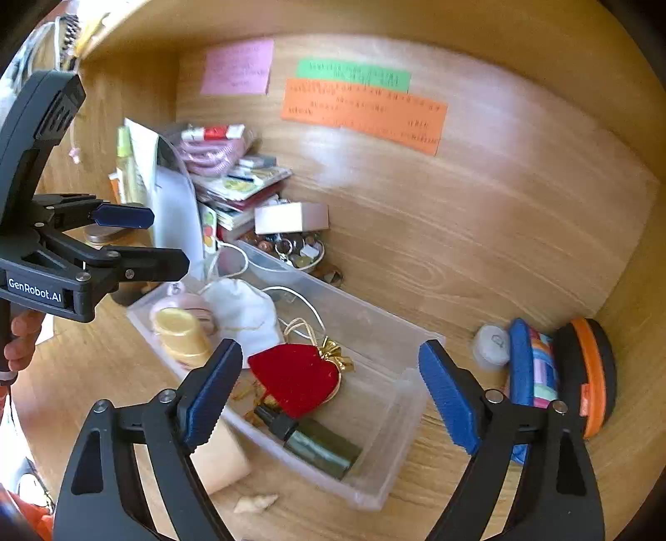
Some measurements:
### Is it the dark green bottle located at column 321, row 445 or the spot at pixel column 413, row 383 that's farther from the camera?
That's the spot at pixel column 413, row 383.

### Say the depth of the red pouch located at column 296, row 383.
I'd estimate 21.6 cm.

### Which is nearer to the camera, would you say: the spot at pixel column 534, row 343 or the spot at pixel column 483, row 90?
It looks like the spot at pixel column 483, row 90 is nearer.

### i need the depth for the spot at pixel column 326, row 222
Around 34.8 cm.

